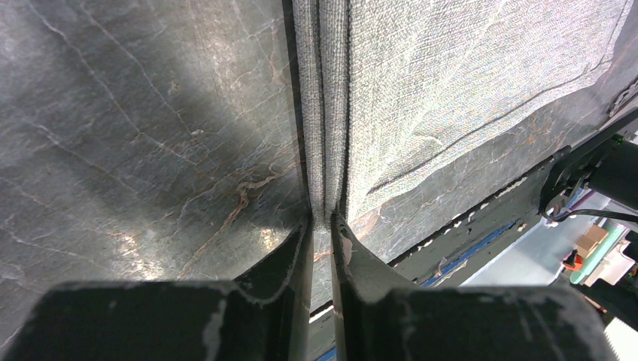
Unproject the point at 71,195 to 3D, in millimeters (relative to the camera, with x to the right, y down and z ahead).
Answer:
(-69, 4, 89)

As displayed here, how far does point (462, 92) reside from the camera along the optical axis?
0.165 metres

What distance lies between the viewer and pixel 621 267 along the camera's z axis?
1.129 metres

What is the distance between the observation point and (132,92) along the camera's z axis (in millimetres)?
84

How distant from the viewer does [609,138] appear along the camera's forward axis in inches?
13.88

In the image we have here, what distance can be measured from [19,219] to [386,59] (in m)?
0.124

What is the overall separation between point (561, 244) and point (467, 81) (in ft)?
1.931

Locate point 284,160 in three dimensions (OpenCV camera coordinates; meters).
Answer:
(-0.015, -0.008, 0.125)

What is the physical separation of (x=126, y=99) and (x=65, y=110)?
1.3 centimetres

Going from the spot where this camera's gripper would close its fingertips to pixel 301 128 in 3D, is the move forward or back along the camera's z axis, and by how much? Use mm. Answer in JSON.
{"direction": "back", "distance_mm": 28}

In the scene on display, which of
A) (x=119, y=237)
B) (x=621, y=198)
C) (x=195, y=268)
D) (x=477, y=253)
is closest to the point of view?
(x=119, y=237)

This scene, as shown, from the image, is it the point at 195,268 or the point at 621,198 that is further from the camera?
the point at 621,198

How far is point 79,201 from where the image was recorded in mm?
90

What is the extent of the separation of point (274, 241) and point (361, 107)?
70mm

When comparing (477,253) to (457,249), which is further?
(477,253)

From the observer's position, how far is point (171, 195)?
10.6 centimetres

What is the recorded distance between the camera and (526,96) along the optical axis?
206mm

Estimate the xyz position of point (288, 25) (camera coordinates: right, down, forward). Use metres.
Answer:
(-0.011, -0.047, 0.098)

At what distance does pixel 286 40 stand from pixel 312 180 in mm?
57

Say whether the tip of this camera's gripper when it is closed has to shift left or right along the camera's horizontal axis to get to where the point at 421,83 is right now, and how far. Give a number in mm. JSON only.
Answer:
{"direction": "right", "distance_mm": 45}

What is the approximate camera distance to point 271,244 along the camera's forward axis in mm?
146

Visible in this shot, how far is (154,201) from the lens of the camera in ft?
0.338

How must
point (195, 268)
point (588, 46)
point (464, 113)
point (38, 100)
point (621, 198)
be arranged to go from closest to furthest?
point (38, 100), point (195, 268), point (464, 113), point (588, 46), point (621, 198)

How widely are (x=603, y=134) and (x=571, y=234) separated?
32.5 centimetres

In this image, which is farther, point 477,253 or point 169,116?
point 477,253

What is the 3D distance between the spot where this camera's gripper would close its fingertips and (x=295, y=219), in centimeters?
1.2

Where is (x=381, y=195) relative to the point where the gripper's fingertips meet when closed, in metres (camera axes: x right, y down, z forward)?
(0.032, -0.011, 0.023)
